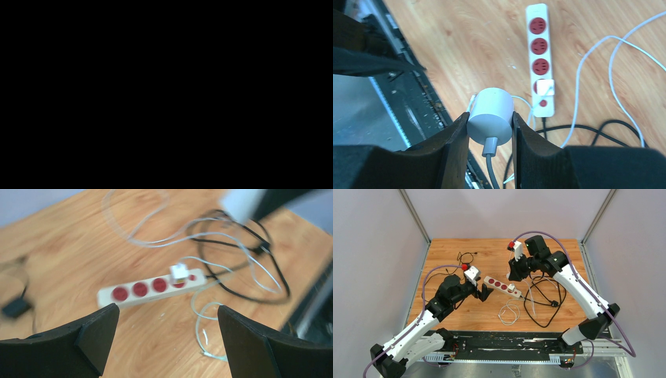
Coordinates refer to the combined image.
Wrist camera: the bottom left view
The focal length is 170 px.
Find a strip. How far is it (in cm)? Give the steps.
Location: (149, 289)
Edge pixels: (97, 301), (206, 278)
Apparent span = √((206 - 97)² + (301 - 278)²) = 111 px
Physical span ≈ 25.3 cm
Distance from the camera = focal length · physical span / apparent span = 170 · 25.3 / 111 = 38.7 cm
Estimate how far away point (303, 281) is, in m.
0.46
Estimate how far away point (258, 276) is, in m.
0.45
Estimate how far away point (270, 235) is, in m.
0.53
